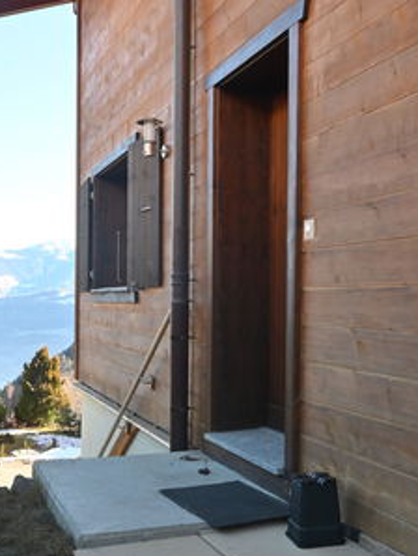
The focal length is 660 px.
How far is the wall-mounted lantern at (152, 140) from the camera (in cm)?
482.4
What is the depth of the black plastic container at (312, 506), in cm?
245.7
